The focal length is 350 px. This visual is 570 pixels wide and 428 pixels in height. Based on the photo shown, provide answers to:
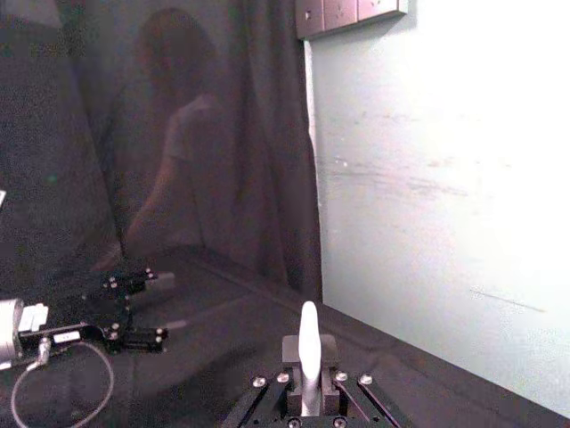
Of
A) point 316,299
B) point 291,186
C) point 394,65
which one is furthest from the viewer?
point 316,299

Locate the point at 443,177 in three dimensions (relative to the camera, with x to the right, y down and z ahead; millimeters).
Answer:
(305, -71, 674)

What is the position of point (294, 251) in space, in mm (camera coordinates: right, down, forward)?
(25, 98, 919)

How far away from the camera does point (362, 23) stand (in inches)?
27.24

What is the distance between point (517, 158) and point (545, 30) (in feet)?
0.616

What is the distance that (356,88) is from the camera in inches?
30.12

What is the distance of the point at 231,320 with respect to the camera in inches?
21.48

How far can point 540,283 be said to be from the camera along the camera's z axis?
1.948 feet

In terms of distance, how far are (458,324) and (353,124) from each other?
48.1 centimetres

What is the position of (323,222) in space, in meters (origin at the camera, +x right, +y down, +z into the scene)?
(0.103, 0.021, 0.930)

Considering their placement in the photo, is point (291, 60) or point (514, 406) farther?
point (291, 60)

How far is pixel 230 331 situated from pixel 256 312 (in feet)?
0.203

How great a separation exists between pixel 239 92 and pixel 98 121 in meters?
0.308

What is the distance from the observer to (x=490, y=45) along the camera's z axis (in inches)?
22.27

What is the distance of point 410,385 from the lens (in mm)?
400

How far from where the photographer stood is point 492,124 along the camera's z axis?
0.590m

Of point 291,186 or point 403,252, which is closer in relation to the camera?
point 403,252

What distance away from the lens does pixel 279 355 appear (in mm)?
464

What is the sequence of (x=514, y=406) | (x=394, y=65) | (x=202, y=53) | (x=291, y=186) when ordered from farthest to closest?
1. (x=291, y=186)
2. (x=202, y=53)
3. (x=394, y=65)
4. (x=514, y=406)

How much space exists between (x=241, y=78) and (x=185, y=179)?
0.268 metres

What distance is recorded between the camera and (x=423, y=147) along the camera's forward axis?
0.688 metres

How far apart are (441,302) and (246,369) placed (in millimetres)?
481

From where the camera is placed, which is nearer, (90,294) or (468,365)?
(90,294)
